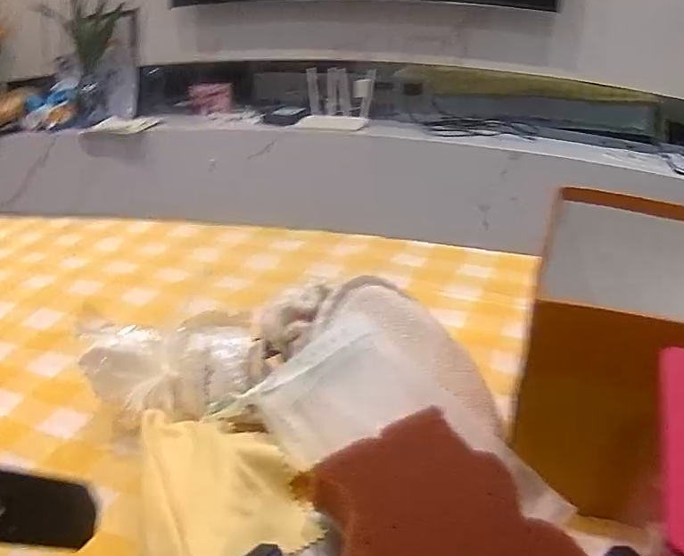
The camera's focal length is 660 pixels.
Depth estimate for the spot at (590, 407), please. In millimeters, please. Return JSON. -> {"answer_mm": 277}
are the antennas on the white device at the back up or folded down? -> Pointing up
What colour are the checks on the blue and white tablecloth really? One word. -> Yellow
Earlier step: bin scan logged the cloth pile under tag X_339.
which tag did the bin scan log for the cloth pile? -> Tag X_339
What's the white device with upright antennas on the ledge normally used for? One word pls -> Internet
